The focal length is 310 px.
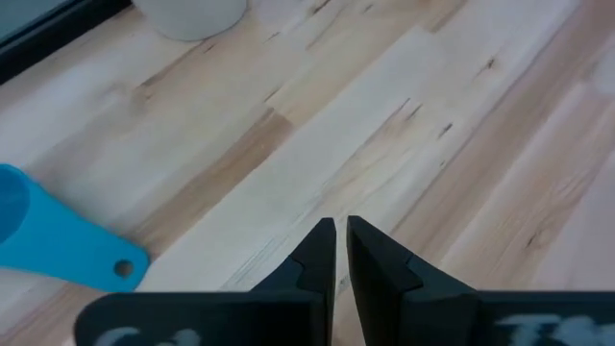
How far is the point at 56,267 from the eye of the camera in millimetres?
164

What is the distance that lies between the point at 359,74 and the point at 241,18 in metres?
0.133

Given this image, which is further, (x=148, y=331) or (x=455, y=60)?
(x=455, y=60)

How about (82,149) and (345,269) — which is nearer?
(345,269)

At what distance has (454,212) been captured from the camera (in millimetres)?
202

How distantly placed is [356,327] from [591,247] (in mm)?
154

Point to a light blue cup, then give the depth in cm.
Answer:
(58, 252), 16.5 cm

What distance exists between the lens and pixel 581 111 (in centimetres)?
23.8

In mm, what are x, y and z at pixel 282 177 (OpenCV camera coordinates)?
(-19, 1, 218)

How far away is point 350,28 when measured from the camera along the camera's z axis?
0.289 meters

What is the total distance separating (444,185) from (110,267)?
0.214 meters

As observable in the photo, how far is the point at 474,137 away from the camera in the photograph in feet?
0.751

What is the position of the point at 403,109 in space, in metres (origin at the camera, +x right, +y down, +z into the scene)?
(0.073, -0.052, 0.243)

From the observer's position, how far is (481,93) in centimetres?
24.8

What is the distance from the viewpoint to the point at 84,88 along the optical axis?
262 millimetres

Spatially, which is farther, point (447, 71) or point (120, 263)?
point (447, 71)

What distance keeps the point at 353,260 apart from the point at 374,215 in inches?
4.52

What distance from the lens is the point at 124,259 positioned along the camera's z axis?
18.4 centimetres
